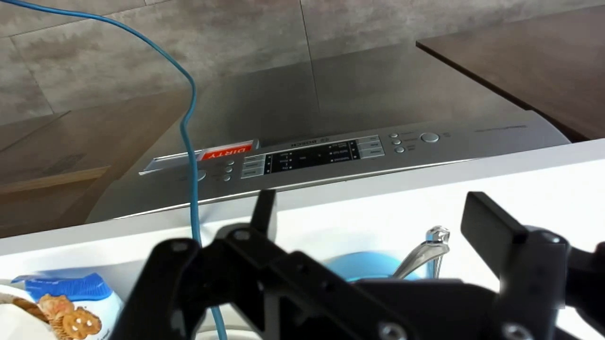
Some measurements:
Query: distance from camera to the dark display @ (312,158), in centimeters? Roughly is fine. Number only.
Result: 44
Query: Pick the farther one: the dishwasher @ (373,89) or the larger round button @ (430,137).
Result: dishwasher
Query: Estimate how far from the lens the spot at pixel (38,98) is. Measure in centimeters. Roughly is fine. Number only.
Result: 124
